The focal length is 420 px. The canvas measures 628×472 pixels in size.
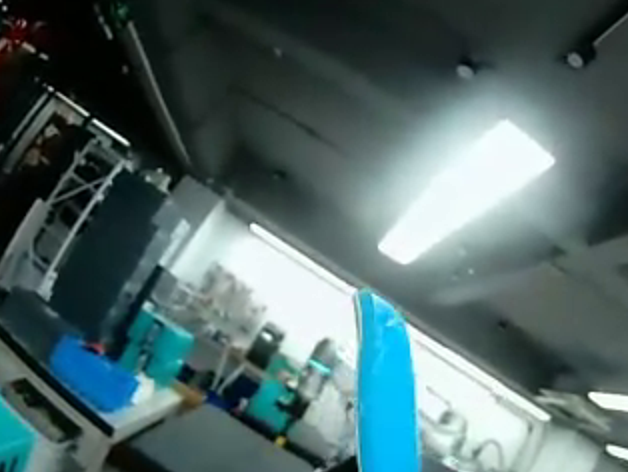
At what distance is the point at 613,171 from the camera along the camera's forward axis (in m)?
2.036

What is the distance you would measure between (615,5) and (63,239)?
16.704ft

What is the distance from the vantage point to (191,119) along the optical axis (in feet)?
15.772

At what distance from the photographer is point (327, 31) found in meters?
2.742

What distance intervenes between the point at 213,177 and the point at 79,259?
12.345 ft

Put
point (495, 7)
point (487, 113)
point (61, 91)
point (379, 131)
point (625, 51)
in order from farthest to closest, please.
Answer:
point (61, 91) → point (379, 131) → point (487, 113) → point (495, 7) → point (625, 51)

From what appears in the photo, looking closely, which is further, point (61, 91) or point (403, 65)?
point (61, 91)

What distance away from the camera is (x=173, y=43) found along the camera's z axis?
372.1cm

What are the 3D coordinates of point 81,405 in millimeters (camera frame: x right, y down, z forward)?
(-858, 543, 1256)

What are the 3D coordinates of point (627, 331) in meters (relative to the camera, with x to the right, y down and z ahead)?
(2.668, 0.732, 2.840)

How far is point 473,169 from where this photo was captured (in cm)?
219.1

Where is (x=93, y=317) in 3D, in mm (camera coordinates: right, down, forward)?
(-1088, 337, 1831)

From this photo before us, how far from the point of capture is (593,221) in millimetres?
2427

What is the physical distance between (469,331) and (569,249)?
91.10 inches

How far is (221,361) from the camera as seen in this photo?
14.820 feet

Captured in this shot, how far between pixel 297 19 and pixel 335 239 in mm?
2950

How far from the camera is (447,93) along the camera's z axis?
8.307 ft

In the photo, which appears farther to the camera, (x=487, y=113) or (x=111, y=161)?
(x=111, y=161)

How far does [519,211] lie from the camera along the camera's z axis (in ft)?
9.384

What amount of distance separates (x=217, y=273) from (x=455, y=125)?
324.1 cm

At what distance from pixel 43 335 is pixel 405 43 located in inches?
97.64

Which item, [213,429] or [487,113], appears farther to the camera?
[487,113]

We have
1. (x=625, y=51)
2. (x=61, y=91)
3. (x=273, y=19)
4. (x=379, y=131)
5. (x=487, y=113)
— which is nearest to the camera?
(x=625, y=51)
